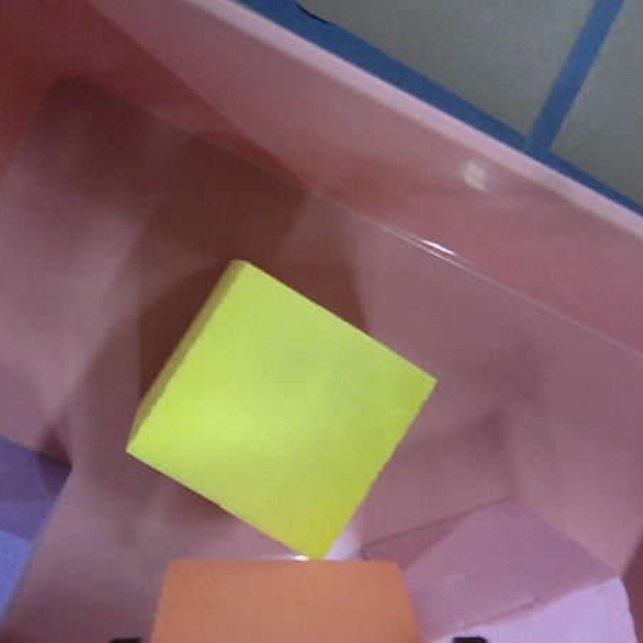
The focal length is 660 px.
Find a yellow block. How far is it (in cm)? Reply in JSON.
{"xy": [276, 410], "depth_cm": 18.0}
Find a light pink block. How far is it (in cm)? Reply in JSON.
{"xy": [493, 573], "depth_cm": 21.2}
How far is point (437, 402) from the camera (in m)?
0.25
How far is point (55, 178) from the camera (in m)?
0.23
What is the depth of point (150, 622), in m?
0.25
